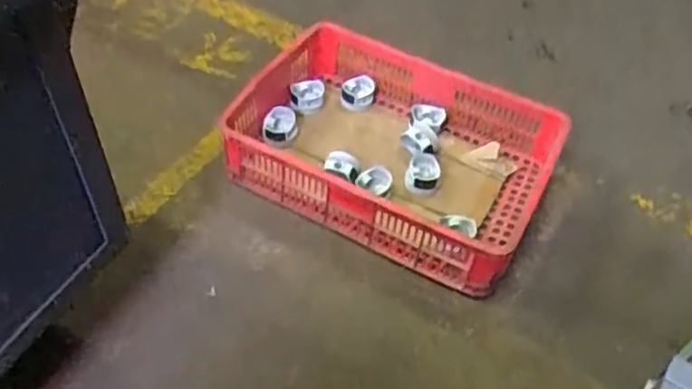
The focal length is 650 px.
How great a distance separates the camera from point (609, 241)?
1.21m

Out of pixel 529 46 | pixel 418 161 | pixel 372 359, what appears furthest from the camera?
pixel 529 46

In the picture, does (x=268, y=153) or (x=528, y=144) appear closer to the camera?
(x=268, y=153)

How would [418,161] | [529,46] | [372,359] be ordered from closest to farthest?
[372,359] → [418,161] → [529,46]

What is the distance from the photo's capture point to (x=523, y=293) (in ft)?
4.02

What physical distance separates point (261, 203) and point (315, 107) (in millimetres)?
308

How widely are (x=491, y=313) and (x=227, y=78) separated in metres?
0.81

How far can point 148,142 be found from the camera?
1491 millimetres

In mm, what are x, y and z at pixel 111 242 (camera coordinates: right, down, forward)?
(-339, 70, 946)

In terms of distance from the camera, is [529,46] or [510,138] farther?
[529,46]

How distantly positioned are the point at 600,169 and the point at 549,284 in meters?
0.41

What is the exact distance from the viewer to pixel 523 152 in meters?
1.44

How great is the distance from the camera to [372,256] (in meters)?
1.27

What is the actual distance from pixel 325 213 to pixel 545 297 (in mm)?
438

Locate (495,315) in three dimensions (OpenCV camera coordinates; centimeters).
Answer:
(27.0, 21.8, 117.8)

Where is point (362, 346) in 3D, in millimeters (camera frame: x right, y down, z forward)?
(30, 271, 1170)

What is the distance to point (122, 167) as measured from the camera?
119.2 cm

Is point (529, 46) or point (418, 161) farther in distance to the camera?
point (529, 46)

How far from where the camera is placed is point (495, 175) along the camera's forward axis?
1.40 metres

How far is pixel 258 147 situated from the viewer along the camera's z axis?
4.106 feet

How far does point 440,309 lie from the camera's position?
3.935ft

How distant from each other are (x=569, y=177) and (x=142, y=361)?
3.169 ft

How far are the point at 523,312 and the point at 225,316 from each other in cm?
53.6
